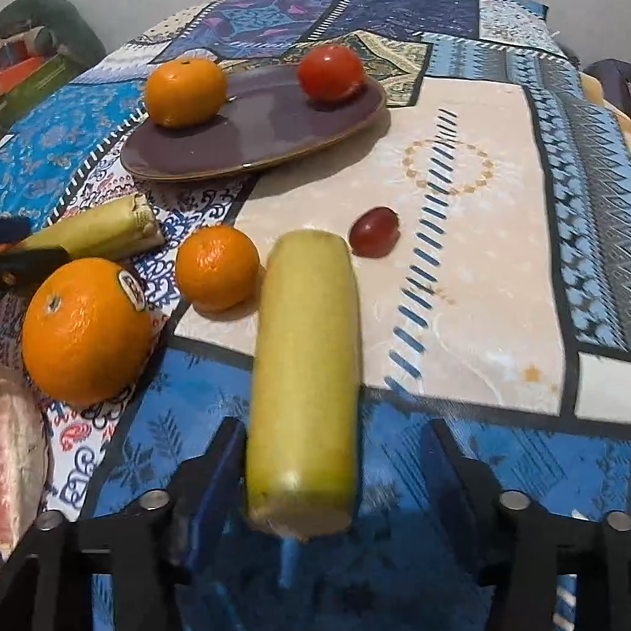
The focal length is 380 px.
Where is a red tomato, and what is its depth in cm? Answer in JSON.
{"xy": [330, 70], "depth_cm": 21.5}
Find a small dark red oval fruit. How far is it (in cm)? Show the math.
Position in the image: (374, 233)
Opposite edges: (349, 232), (399, 232)
Size in pixels = 399 - 349 = 50 px
True size ≈ 2.3 cm
Distance from the camera = focal length · true size / size in pixels = 380 · 2.3 / 50 = 17.5 cm
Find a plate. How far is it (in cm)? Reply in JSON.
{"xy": [266, 122], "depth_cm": 23.9}
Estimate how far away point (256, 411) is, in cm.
11.3
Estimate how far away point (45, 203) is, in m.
0.244
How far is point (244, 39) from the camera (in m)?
0.365
